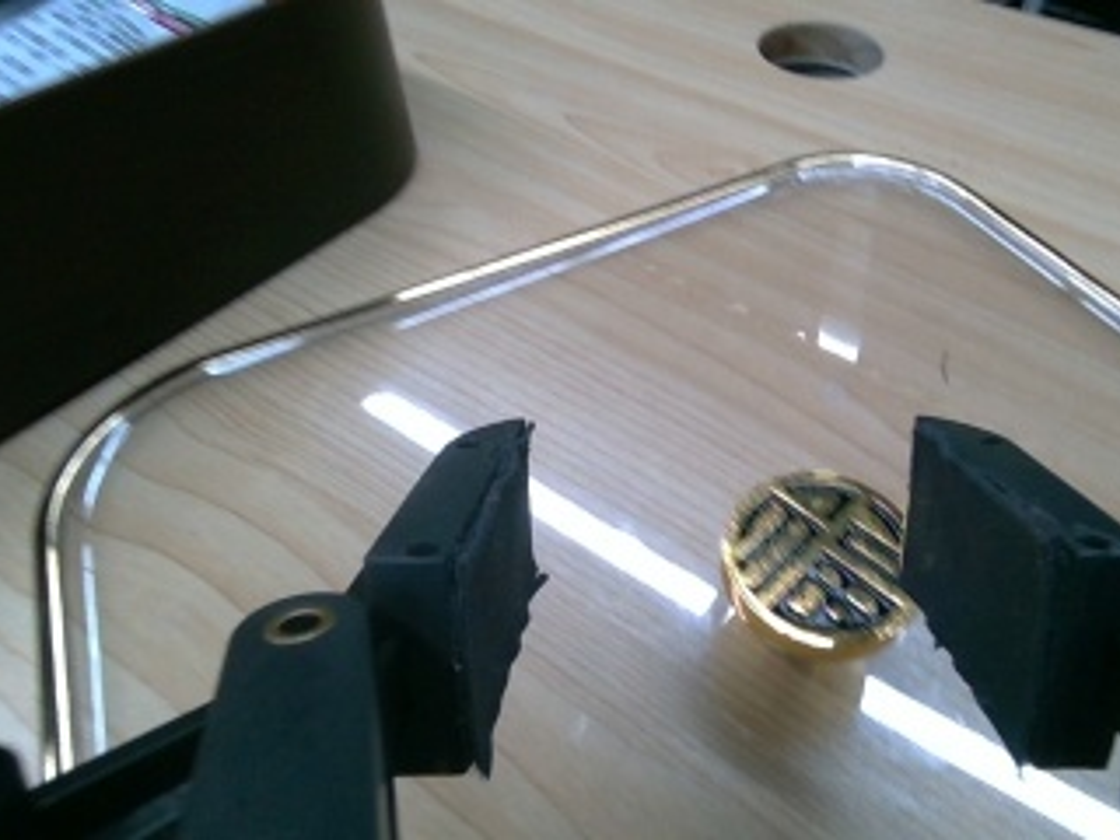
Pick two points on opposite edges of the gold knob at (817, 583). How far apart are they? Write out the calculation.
True span ≈ 3.1 cm
Endpoints: (802, 475), (828, 656)
Span in the image = √((828 − 802)² + (656 − 475)²) = 183 px
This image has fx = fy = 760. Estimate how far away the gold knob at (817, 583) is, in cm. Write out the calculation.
Depth = focal length × true span ÷ span in the image = 760 × 3.1 ÷ 183 = 12.9 cm
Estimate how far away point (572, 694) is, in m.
0.137
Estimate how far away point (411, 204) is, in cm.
23.0
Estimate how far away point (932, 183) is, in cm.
24.2
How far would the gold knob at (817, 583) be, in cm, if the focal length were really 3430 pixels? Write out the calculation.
Depth = focal length × true span ÷ span in the image = 3430 × 3.1 ÷ 183 = 58.1 cm
